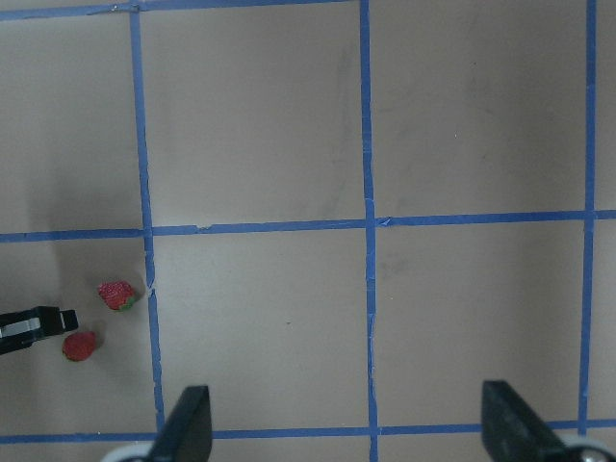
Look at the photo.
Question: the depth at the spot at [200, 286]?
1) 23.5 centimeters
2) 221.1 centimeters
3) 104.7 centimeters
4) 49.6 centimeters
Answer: 4)

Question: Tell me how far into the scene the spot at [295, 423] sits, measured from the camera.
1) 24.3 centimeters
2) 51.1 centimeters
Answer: 2)

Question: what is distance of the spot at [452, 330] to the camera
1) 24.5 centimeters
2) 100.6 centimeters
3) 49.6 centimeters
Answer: 3)

